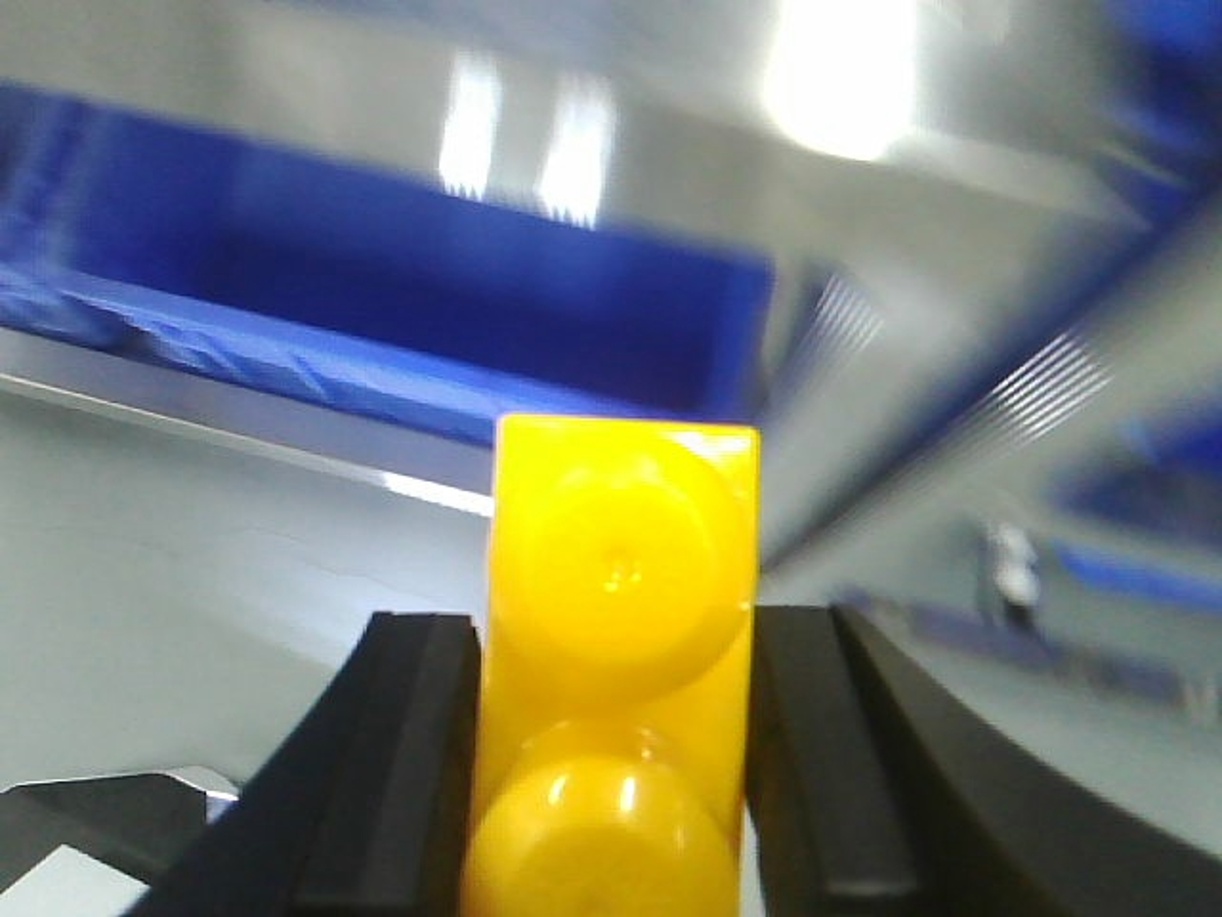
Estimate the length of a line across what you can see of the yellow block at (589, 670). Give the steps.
Real size ≈ 2.8 cm
Edges: (486, 664), (747, 680)
Apparent size = √((747 - 486)² + (680 - 664)²) = 261 px
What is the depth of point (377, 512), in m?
1.082
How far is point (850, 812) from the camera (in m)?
0.086
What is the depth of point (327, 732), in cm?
9.1
